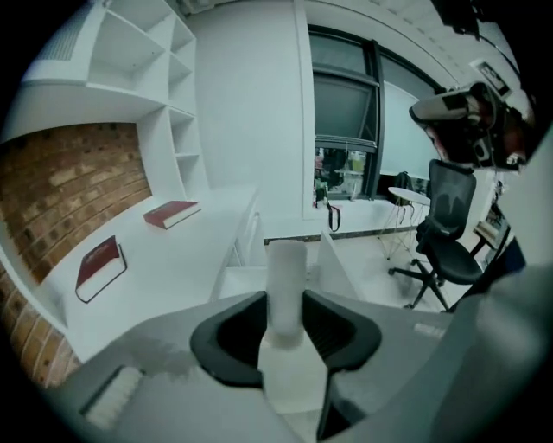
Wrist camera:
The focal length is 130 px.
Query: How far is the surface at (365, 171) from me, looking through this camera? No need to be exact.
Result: 1.53 metres.
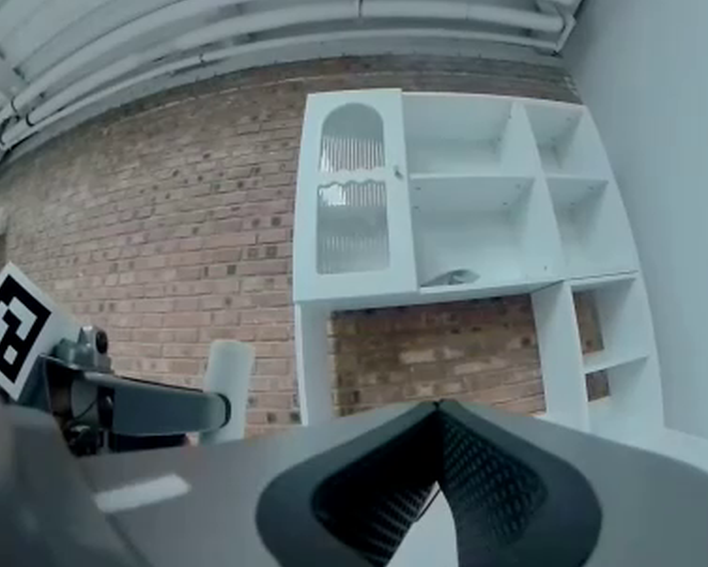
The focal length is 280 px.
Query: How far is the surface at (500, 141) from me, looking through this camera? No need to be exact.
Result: 0.89 metres.
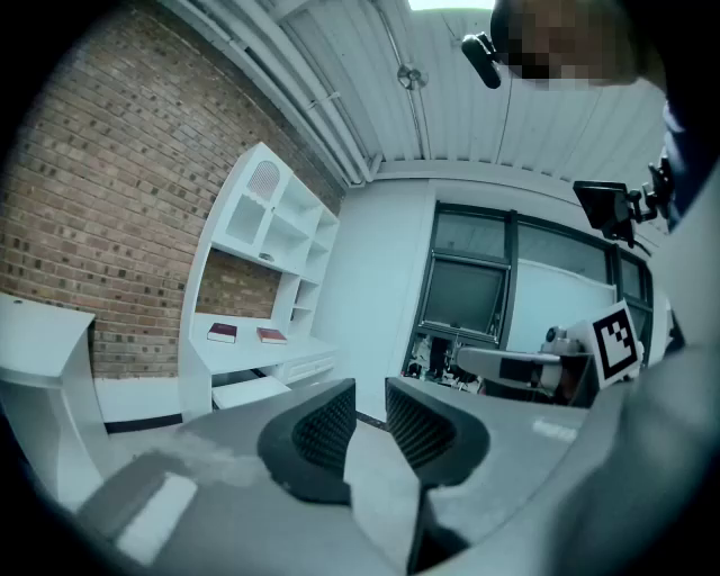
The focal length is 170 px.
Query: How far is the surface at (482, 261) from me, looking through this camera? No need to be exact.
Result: 1.56 metres.
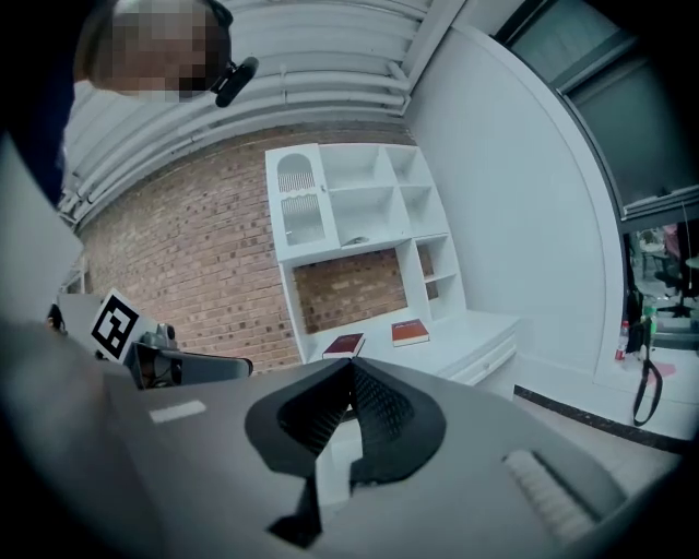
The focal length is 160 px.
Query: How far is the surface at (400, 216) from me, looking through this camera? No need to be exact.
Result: 0.91 metres.
